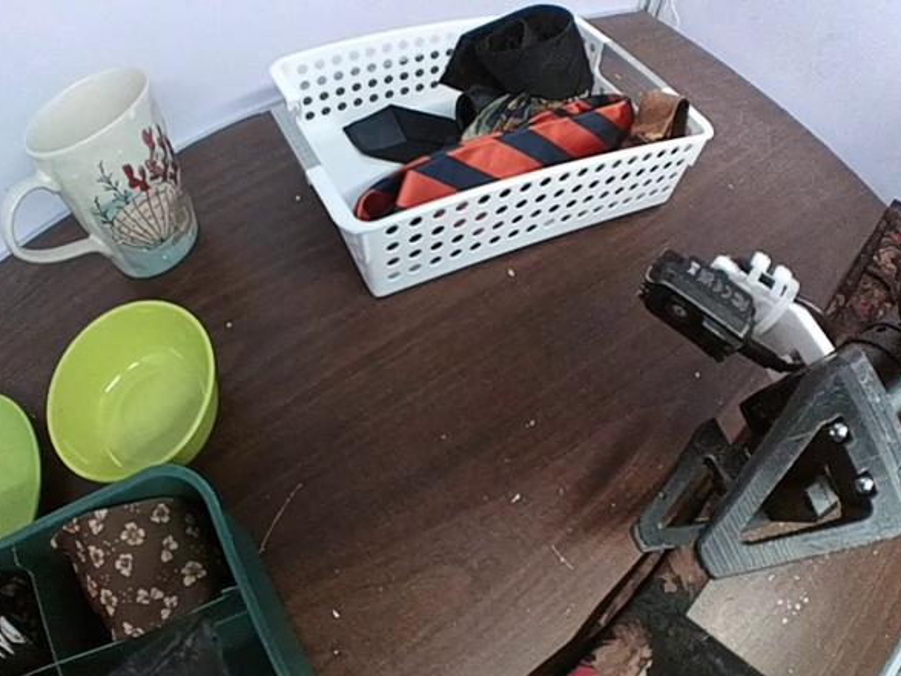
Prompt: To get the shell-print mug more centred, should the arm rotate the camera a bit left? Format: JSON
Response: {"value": "yes"}

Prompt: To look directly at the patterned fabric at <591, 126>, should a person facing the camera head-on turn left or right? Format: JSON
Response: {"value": "left"}

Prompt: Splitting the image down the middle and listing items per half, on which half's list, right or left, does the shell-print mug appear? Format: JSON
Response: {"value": "left"}

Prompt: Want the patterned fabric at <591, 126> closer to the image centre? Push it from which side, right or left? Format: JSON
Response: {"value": "right"}

